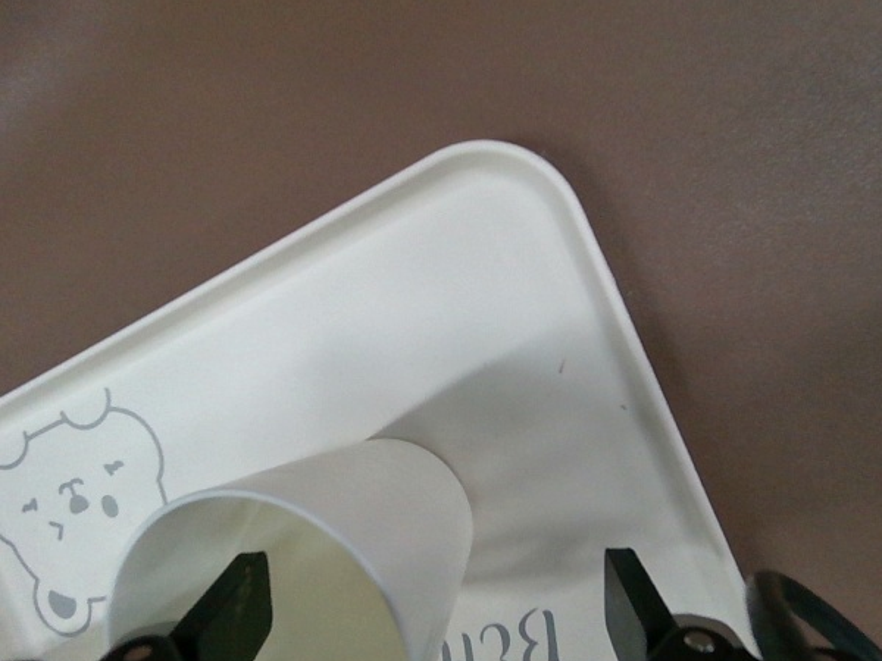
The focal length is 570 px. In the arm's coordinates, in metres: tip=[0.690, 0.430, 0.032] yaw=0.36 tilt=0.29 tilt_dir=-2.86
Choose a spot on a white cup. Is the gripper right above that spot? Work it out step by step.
White cup: pixel (363, 532)
Where the gripper would land: (452, 537)
Error right in the picture ≈ -0.002 m
Error up in the picture ≈ 0.024 m
Picture right, in the arm's axes = (cos(yaw), sin(yaw)) = (cos(0.36), sin(0.36)) = (0.936, 0.352)
Picture up, in the arm's axes = (-sin(yaw), cos(yaw)) = (-0.352, 0.936)
Move = error right × picture right + error up × picture up = -0.002 × (0.936, 0.352) + 0.024 × (-0.352, 0.936) = (-0.010, 0.022) m
Goal = tip + move = (0.690, 0.430) + (-0.010, 0.022) = (0.680, 0.452) m
Length of the move = √((-0.010)² + 0.022²) = 0.024 m
Lined up (within 0.02 m)? 0.024 ≥ 0.02, so no
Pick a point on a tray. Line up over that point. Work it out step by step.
Tray: pixel (446, 313)
Where the gripper would land: (452, 537)
Error right in the picture ≈ -0.006 m
Error up in the picture ≈ 0.070 m
Picture right, in the arm's axes = (cos(yaw), sin(yaw)) = (cos(0.36), sin(0.36)) = (0.936, 0.352)
Picture up, in the arm's axes = (-sin(yaw), cos(yaw)) = (-0.352, 0.936)
Move = error right × picture right + error up × picture up = -0.006 × (0.936, 0.352) + 0.070 × (-0.352, 0.936) = (-0.030, 0.063) m
Goal = tip + move = (0.690, 0.430) + (-0.030, 0.063) = (0.660, 0.493) m
Length of the move = √((-0.030)² + 0.063²) = 0.070 m
Lined up before the move (within 0.02 m)? 0.070 ≥ 0.02, so no
